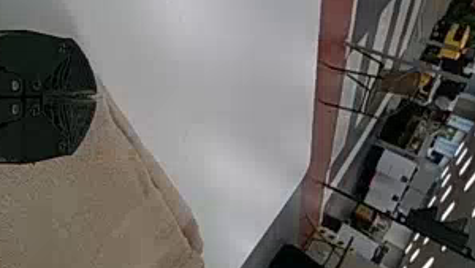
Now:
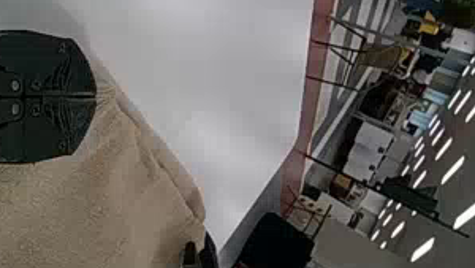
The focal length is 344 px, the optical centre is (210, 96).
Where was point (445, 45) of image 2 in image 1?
[468, 70]
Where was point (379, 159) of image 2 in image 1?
[402, 189]
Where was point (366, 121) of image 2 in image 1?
[387, 149]
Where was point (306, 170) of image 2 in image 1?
[325, 200]
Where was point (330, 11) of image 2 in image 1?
[345, 37]
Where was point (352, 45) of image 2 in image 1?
[369, 70]
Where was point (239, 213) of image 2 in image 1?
[248, 244]
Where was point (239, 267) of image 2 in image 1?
out of view
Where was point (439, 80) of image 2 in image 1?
[464, 106]
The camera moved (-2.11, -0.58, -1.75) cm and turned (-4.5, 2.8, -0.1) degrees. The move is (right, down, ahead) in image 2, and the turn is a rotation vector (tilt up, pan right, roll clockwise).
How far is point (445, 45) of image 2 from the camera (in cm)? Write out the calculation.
In image 1: (468, 70)
Lens distortion: small
Without the rotation = (468, 70) rotated by (4.5, -2.8, 0.1) degrees = (445, 44)
Disparity in y = 44 - 45 = -1 px, too small to triangulate
Depth: about 844.1 cm
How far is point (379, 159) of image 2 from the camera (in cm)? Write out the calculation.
In image 1: (402, 189)
Lens distortion: small
Without the rotation = (402, 189) rotated by (4.5, -2.8, 0.1) degrees = (377, 159)
Disparity in x = 377 - 379 = -2 px, too small to triangulate
Depth: about 819.2 cm
